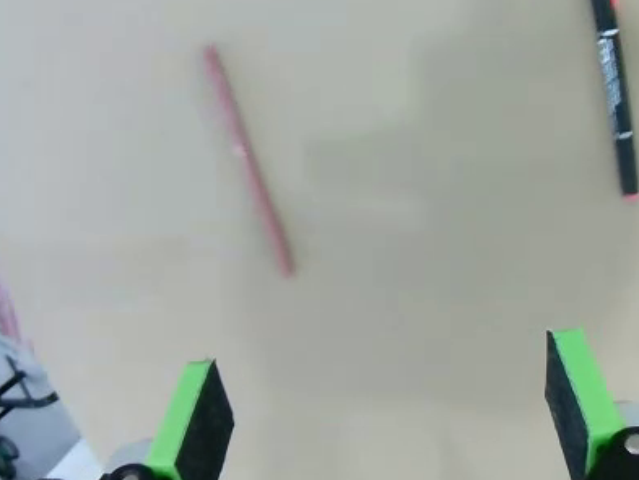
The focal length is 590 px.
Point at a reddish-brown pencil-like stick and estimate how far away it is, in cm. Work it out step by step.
Pixel: (215, 69)
Edges: (206, 49), (290, 274)
Span in pixels = sqrt((290 - 206)^2 + (274 - 49)^2) = 240 px
True span ≈ 14.2 cm
Distance from the camera = focal length * true span / span in pixels = 590 * 14.2 / 240 = 34.9 cm
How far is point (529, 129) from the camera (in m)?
0.302
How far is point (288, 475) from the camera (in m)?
0.408
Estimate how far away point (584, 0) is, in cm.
27.7
